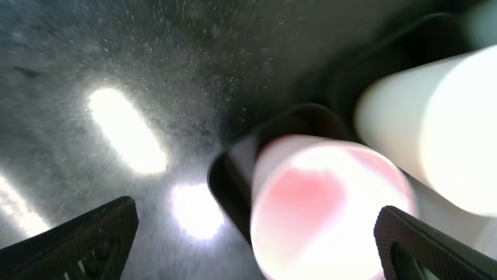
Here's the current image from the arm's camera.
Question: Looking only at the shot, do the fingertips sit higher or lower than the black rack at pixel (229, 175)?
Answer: Lower

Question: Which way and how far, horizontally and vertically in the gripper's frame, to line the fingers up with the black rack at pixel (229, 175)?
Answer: Left by 16 millimetres / down by 33 millimetres

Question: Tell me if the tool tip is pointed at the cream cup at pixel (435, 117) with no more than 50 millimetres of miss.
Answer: Nope

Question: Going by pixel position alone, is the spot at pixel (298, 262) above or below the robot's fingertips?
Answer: Below

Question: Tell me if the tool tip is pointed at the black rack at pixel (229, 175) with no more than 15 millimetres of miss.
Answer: Nope

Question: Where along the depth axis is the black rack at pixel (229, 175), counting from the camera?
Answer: 189 millimetres

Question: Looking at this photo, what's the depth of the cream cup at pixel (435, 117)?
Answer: 115 millimetres

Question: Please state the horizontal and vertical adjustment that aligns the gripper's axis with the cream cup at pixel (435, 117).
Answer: Right by 86 millimetres / up by 33 millimetres

